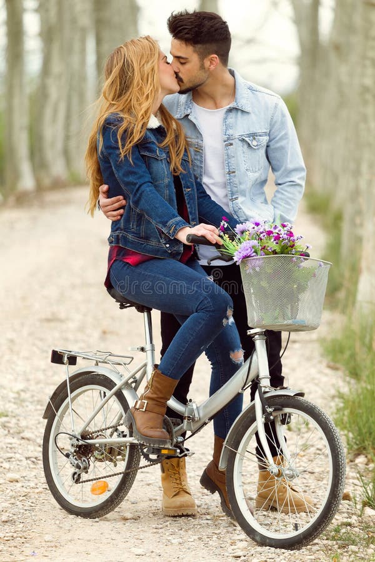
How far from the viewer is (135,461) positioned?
7.61 m

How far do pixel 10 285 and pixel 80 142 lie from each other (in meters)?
35.9

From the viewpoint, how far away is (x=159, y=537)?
7383 mm

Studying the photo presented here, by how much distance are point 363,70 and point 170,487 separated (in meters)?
10.1

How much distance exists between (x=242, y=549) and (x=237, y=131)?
205 centimetres

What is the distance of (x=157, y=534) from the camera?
24.4 feet

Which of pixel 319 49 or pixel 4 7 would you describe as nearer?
pixel 4 7

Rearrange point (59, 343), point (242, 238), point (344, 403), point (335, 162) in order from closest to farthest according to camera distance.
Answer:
1. point (242, 238)
2. point (344, 403)
3. point (59, 343)
4. point (335, 162)

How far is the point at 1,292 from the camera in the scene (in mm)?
21625

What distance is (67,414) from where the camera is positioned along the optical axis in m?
8.19

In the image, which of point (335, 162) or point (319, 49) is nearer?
point (335, 162)

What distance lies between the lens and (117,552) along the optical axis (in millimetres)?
6875

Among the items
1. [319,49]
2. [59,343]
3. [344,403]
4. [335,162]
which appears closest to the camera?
[344,403]

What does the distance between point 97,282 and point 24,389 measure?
10.6 meters

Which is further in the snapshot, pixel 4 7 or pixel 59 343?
pixel 4 7

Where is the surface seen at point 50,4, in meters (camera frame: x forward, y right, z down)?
(45.47, -3.74, -7.56)

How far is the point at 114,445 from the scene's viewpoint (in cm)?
773

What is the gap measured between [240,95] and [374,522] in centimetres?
213

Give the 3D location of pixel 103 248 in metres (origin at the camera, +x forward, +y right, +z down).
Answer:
(28.67, -1.45, -0.56)

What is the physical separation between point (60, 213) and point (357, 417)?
28.3 m

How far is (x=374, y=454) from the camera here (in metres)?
9.72

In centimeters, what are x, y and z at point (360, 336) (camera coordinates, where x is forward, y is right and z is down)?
(1391, 144, 46)

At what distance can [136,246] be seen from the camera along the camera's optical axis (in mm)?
7398
